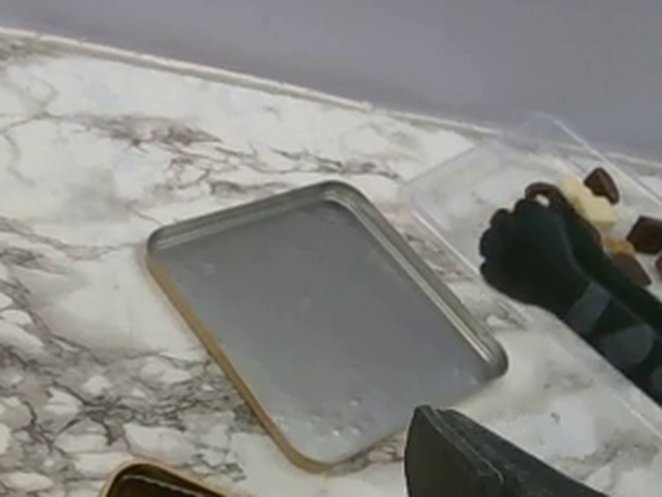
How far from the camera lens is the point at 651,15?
0.790 m

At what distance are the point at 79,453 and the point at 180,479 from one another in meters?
0.080

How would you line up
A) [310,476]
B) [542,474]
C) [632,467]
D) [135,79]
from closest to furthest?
[542,474] < [310,476] < [632,467] < [135,79]

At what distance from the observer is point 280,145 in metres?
0.708

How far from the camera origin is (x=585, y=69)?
818mm

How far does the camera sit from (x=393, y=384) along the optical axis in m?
0.578

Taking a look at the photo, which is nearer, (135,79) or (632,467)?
(632,467)

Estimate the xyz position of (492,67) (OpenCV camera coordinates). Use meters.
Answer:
(0.129, -0.147, 0.802)

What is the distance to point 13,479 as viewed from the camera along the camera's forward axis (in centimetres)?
43.6

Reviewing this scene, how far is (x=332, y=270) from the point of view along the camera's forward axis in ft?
2.061

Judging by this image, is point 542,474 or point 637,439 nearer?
point 542,474

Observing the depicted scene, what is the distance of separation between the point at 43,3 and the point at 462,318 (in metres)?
0.383

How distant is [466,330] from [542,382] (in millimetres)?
59

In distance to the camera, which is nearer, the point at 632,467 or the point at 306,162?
the point at 632,467

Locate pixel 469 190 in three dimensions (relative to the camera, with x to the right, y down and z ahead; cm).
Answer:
(10.6, -4.4, 75.8)

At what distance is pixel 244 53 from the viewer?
74.8cm

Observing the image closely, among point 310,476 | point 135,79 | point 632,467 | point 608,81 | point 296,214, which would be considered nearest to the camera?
point 310,476

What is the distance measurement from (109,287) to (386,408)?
0.181 metres

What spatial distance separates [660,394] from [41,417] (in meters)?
0.293

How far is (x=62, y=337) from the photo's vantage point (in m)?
0.507

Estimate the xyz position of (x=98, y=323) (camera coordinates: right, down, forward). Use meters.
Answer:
(-0.135, 0.043, 0.525)

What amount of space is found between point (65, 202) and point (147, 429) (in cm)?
17.4

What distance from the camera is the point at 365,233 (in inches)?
26.34
